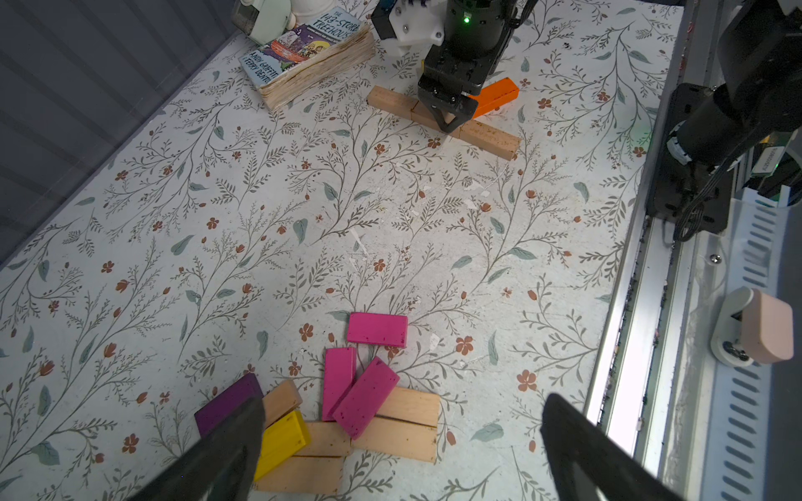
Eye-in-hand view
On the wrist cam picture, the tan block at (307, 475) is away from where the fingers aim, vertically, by 18.4 cm down.
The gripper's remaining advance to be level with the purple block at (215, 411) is 11.4 cm.
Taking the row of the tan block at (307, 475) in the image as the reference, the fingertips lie above it.
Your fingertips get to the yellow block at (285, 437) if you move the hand 9.9 cm to the left, 15.7 cm down and 8.6 cm forward.
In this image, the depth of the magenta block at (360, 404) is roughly 24.5 cm.
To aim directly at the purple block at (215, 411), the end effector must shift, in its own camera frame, down.
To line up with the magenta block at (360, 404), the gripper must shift left.
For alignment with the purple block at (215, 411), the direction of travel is left.
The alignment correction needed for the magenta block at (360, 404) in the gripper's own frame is 3.5 cm to the left and 13.6 cm down.
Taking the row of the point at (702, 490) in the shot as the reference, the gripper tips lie above it.
